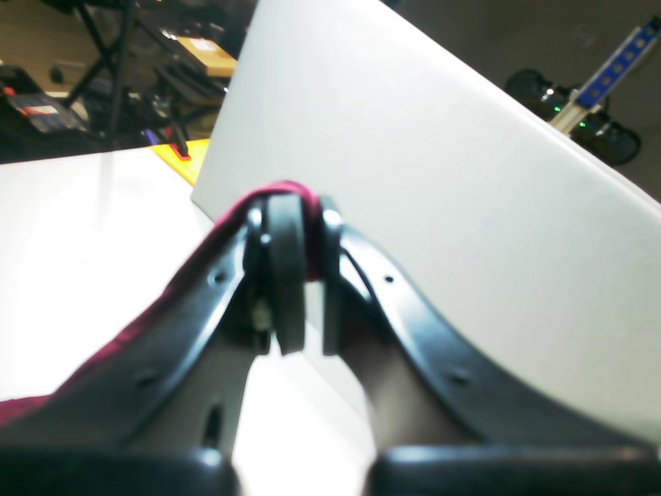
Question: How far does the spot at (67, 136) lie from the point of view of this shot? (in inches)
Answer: 43.9

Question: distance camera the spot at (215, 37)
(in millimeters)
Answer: 1138

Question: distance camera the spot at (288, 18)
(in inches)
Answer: 20.1

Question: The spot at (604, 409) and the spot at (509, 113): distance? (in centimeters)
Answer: 35.6

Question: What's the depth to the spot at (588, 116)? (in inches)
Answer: 40.2

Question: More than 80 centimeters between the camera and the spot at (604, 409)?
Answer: No

